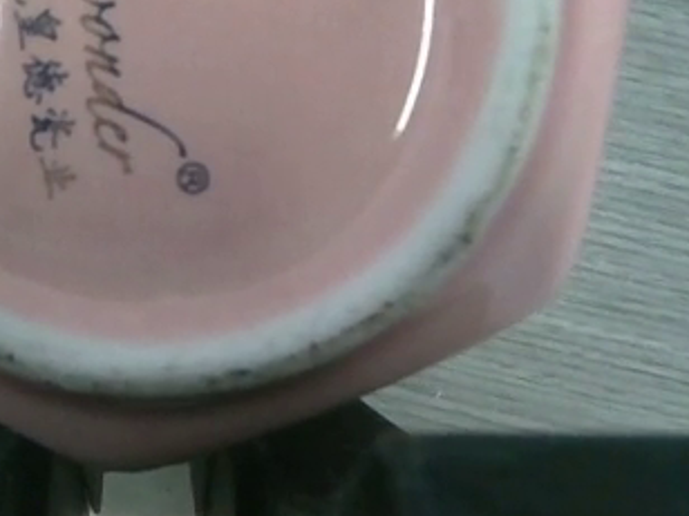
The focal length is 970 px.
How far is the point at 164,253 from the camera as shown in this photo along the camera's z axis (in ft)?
0.24

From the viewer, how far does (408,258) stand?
0.248 ft

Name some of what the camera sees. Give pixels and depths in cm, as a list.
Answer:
- pink cup (148, 5): 7.0 cm

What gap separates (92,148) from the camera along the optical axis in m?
0.07

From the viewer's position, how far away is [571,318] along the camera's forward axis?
0.18 metres

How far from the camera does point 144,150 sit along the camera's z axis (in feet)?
0.23

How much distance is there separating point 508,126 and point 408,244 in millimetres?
12

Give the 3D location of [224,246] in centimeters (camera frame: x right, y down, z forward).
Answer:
(-0.9, -0.1, 7.4)

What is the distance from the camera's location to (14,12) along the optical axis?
6.8 cm

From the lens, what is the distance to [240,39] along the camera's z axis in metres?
0.07

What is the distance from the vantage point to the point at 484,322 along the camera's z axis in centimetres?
8.4

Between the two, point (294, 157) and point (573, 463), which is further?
point (294, 157)

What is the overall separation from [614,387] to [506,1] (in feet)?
0.42

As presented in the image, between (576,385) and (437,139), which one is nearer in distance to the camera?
(437,139)

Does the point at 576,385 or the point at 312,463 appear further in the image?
the point at 576,385

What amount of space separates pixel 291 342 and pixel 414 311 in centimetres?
1.0

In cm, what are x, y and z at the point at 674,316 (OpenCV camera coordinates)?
(5.7, 1.0, 18.6)
